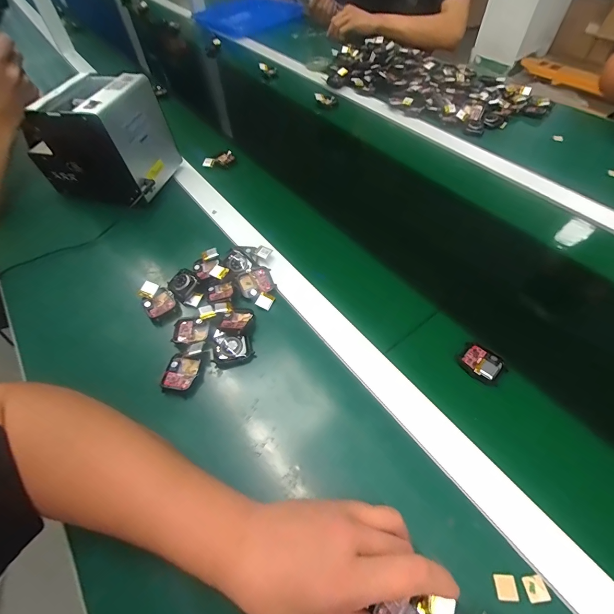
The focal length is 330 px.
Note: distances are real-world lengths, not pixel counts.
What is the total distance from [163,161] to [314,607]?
23.66 inches

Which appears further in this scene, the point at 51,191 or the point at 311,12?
the point at 311,12

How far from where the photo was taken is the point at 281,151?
0.97 m

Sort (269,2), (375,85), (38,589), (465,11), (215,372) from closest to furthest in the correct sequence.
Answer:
(215,372), (38,589), (375,85), (465,11), (269,2)

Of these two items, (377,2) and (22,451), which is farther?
(377,2)

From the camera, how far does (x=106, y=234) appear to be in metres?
0.51

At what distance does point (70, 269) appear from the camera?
53.0cm

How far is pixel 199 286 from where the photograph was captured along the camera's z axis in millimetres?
427

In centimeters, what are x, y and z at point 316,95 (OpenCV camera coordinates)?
(2.0, -46.6, 72.7)

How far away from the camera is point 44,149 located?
50.6 cm

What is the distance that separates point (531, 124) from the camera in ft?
2.21

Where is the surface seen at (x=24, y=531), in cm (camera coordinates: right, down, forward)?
(-22.1, 17.5, 25.8)

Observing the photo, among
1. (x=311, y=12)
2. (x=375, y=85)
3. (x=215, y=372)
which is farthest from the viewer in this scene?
(x=311, y=12)

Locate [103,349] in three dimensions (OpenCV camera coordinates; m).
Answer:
(-0.240, 0.050, 0.390)

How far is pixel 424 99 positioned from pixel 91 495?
0.85 metres

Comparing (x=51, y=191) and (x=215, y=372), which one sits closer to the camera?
(x=215, y=372)

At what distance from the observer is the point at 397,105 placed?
2.335 ft

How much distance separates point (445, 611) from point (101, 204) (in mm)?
739

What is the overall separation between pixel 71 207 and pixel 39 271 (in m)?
0.15

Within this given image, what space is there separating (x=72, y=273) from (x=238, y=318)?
333mm

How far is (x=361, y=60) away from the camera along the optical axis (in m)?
0.79

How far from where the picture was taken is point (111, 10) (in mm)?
1513
